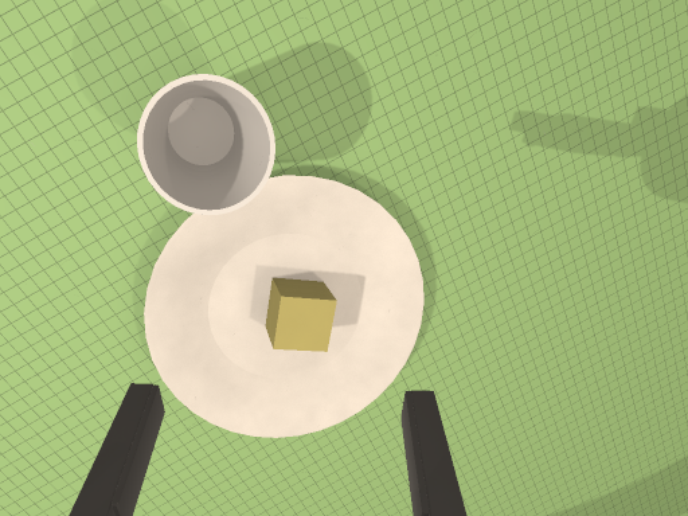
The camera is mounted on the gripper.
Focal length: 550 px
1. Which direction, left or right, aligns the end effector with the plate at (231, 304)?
Left
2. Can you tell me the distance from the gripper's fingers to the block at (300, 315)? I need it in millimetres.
274 millimetres
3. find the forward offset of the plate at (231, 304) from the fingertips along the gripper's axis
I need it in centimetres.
25.6 centimetres
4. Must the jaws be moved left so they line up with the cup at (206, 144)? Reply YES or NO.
YES
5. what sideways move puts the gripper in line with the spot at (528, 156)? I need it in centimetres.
Right by 18.1 centimetres
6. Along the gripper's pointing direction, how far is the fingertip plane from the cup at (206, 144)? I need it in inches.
11.3 inches
